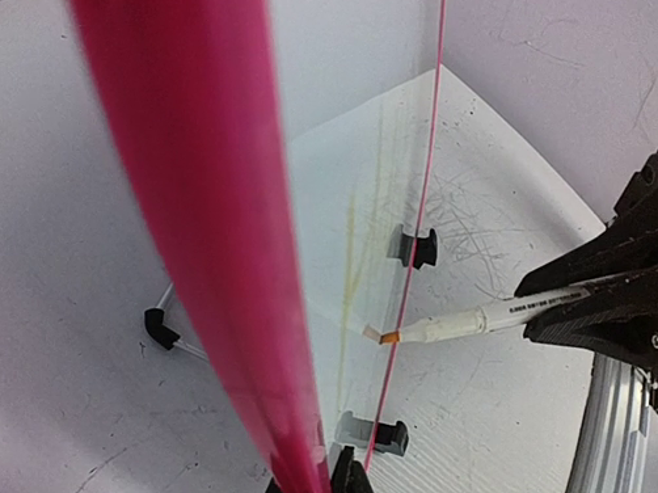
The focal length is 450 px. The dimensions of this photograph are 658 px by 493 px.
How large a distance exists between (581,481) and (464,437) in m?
0.15

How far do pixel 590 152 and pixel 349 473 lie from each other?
0.69 meters

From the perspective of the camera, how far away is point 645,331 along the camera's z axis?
150mm

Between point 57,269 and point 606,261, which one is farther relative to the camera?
point 57,269

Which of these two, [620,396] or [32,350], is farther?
[620,396]

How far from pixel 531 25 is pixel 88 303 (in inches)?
25.84

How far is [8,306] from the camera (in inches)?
8.23

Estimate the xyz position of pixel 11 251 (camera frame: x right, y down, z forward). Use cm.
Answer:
(-19.4, 0.3, 22.5)

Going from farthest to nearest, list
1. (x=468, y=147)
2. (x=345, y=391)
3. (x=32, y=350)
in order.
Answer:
1. (x=468, y=147)
2. (x=345, y=391)
3. (x=32, y=350)

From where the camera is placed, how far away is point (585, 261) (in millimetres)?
143

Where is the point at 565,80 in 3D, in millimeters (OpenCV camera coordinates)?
(356, -249, 575)

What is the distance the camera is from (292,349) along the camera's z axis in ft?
0.17

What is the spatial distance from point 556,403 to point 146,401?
0.35 meters

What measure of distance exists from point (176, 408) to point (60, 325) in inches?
3.21

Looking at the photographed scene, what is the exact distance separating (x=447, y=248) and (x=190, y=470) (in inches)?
11.46

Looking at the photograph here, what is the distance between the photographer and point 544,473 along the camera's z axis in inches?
12.39

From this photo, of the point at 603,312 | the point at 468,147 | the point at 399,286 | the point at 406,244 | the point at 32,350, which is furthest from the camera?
the point at 468,147

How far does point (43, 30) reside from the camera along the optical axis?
32.6cm

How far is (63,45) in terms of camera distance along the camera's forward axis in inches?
12.89

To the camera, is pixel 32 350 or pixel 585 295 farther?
pixel 32 350

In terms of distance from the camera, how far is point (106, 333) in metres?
0.23

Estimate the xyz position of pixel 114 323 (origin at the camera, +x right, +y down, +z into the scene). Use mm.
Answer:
(-124, 45, 237)

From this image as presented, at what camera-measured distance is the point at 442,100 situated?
56.4 cm
